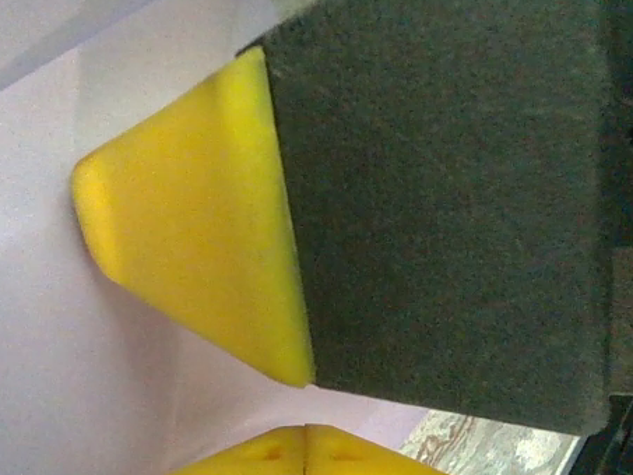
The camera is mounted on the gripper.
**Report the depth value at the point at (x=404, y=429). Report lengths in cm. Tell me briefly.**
The range from the camera to the point at (x=404, y=429) is 14.8 cm.

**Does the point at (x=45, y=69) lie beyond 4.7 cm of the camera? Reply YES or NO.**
YES.

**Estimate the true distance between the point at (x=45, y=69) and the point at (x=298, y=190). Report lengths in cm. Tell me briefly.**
Measured in 3D, the distance from the point at (x=45, y=69) to the point at (x=298, y=190) is 4.6 cm.

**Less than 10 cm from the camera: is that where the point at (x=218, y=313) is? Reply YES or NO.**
YES.

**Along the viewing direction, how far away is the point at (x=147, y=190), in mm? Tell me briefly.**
The depth of the point at (x=147, y=190) is 61 mm.

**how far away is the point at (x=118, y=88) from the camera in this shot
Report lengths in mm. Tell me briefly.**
Relative to the camera, the point at (x=118, y=88) sits at a depth of 81 mm.

